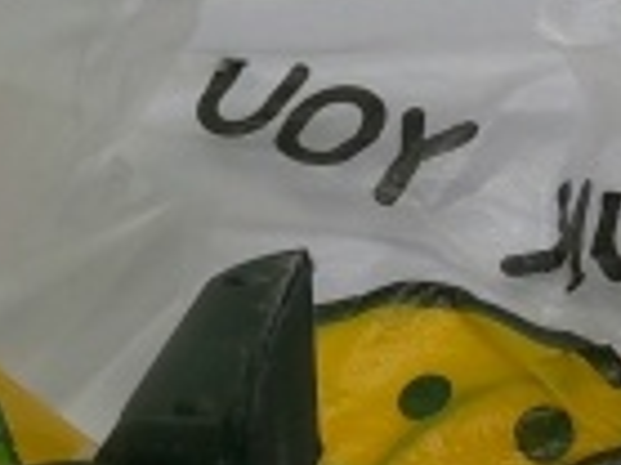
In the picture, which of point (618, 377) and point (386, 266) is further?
point (386, 266)

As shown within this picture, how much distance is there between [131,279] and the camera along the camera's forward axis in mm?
242

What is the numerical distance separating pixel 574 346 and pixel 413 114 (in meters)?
0.07

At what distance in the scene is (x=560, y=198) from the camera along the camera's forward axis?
0.21m

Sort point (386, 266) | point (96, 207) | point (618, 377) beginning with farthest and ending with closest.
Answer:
1. point (96, 207)
2. point (386, 266)
3. point (618, 377)

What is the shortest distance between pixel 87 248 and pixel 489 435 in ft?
0.36

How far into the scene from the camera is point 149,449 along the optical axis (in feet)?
0.24

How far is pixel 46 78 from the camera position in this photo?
7.91 inches

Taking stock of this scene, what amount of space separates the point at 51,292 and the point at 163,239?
2.8 cm

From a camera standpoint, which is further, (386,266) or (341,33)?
(341,33)

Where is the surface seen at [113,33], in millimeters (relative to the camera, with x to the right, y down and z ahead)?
(-37, -38, 199)

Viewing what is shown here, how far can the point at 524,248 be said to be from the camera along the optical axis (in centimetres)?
21.3

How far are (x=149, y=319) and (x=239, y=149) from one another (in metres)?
0.05

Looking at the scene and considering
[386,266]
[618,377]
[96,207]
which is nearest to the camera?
[618,377]

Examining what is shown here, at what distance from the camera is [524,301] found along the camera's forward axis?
0.676 ft

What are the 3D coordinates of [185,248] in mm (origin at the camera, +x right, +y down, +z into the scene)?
(-29, 4, 244)

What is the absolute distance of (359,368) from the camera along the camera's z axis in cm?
21.2

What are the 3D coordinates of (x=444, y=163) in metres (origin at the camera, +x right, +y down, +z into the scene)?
(0.032, -0.016, 0.226)

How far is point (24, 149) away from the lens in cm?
22.3

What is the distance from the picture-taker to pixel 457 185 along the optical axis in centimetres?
22.3

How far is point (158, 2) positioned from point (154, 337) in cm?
7.8
